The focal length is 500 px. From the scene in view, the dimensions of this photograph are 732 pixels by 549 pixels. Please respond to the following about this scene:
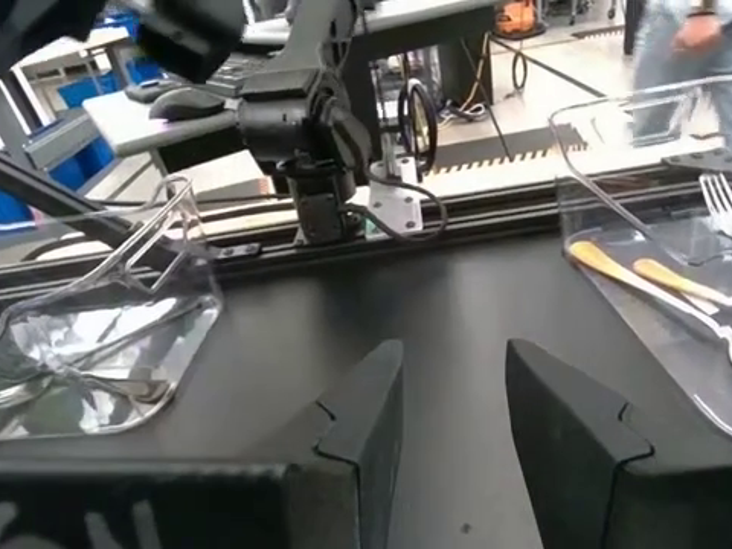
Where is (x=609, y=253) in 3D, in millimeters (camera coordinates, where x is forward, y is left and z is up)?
(359, -184, 16)

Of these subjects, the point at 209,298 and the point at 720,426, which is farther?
the point at 209,298

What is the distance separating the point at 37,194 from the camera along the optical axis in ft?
1.366

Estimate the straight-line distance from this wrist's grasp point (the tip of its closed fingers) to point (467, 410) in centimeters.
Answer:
18.6

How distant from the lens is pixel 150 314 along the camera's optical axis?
418mm

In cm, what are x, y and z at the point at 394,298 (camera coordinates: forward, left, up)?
(38.6, -2.3, -1.8)

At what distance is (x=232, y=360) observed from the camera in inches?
14.27

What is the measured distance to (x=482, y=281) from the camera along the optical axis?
1.249 ft

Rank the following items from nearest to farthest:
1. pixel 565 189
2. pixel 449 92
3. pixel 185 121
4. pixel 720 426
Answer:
pixel 720 426
pixel 565 189
pixel 185 121
pixel 449 92

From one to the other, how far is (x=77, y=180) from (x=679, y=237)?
2213 millimetres

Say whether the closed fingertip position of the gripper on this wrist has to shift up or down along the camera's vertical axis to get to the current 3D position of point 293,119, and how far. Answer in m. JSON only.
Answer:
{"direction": "up", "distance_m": 0.131}

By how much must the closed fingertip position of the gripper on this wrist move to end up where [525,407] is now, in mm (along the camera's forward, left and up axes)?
(-14, -11, -7)

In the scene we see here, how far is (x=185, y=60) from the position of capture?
0.903 ft

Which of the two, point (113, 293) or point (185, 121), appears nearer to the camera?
point (113, 293)

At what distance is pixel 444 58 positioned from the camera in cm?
321.1

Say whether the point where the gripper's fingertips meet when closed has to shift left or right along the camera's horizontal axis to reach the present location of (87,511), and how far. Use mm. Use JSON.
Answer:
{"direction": "left", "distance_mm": 40}

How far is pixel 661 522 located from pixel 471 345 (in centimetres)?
27.6

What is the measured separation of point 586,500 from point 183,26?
10.87 inches

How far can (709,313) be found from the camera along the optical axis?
284mm

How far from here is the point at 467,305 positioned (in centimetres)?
35.9

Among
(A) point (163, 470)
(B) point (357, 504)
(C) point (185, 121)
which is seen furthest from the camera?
(C) point (185, 121)

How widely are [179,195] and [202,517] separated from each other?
1.131ft

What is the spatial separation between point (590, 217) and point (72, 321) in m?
0.440

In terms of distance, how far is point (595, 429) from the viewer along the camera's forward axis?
0.066 metres

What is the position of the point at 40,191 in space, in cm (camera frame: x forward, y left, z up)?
(41.6, 25.9, 6.7)

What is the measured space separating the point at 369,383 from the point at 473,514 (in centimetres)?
18.3

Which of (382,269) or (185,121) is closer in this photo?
(382,269)
